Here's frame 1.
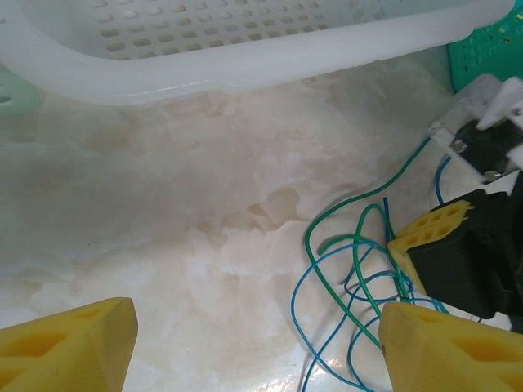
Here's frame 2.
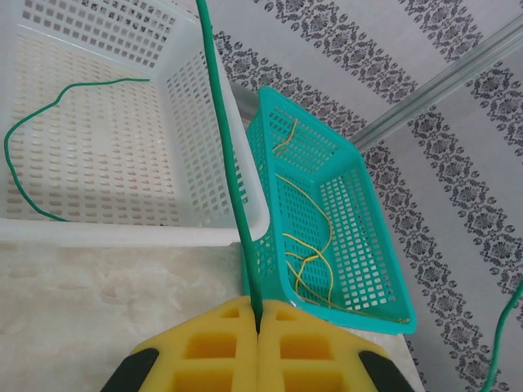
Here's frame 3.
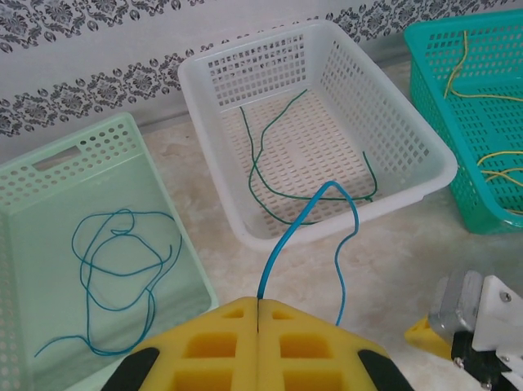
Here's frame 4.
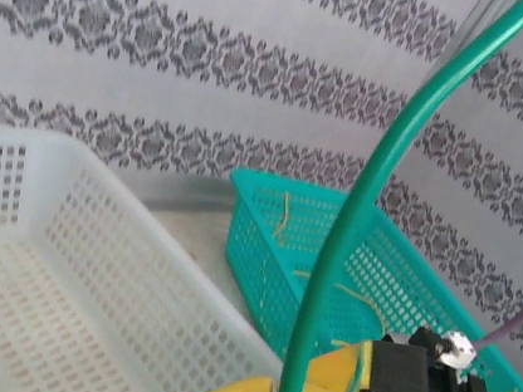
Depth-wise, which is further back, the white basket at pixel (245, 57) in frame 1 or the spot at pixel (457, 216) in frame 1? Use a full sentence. Comparing the white basket at pixel (245, 57) in frame 1 with the spot at pixel (457, 216) in frame 1, the object at greater depth is the spot at pixel (457, 216) in frame 1.
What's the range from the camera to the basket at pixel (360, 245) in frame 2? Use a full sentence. Along the camera's viewing axis, the basket at pixel (360, 245) in frame 2 is 21.1 inches out.
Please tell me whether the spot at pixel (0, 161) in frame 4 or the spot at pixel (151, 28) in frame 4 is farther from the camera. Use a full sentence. Comparing the spot at pixel (151, 28) in frame 4 and the spot at pixel (0, 161) in frame 4, the more distant object is the spot at pixel (151, 28) in frame 4.
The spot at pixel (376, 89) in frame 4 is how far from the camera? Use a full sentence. The distance between the lens and the spot at pixel (376, 89) in frame 4 is 31.5 inches.
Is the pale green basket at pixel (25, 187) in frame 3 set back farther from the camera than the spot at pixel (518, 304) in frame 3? yes
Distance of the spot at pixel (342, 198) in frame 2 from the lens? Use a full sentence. Along the camera's viewing axis, the spot at pixel (342, 198) in frame 2 is 23.5 inches out.
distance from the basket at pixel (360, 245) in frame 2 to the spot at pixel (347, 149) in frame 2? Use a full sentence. Taking depth into account, the basket at pixel (360, 245) in frame 2 and the spot at pixel (347, 149) in frame 2 are 7.3 inches apart.
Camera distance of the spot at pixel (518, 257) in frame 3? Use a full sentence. The range from the camera to the spot at pixel (518, 257) in frame 3 is 15.6 inches.
